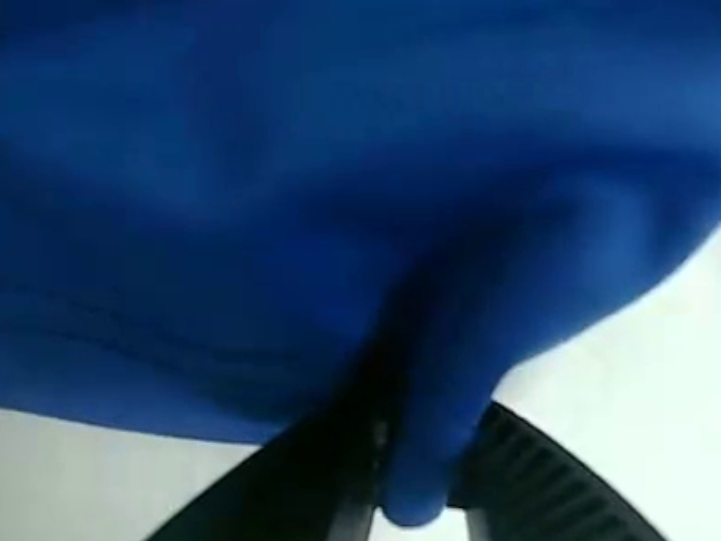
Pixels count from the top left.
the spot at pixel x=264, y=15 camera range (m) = 0.100
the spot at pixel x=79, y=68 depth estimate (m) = 0.104
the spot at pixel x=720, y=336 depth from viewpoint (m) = 0.111
